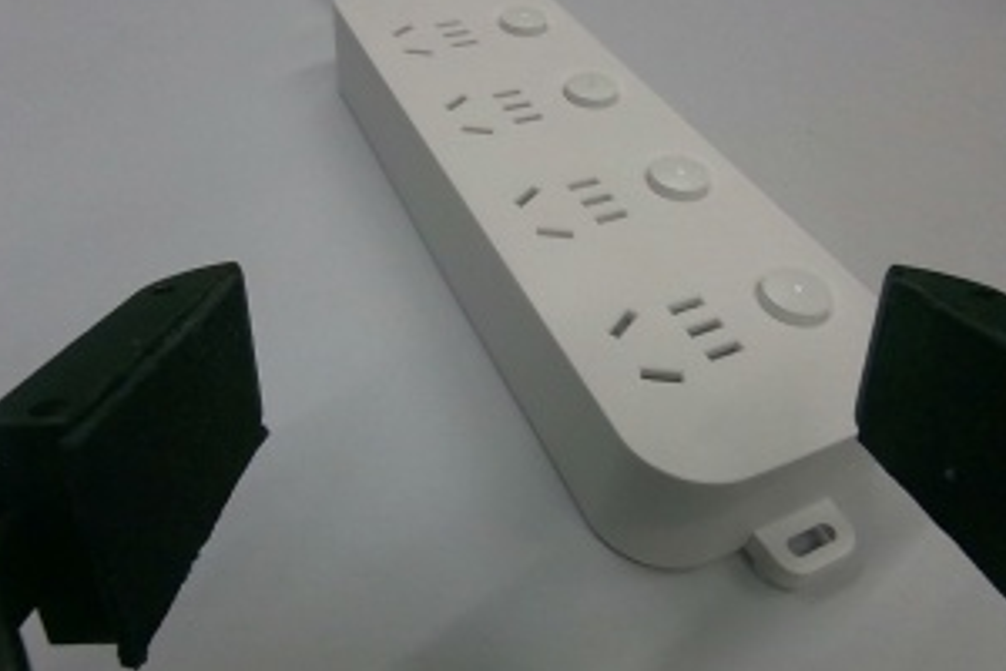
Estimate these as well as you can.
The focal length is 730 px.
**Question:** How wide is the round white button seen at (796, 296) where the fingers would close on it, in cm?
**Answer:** That'd be about 1.5 centimetres.

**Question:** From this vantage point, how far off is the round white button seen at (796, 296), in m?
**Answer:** The camera is 0.150 metres from the round white button seen at (796, 296).

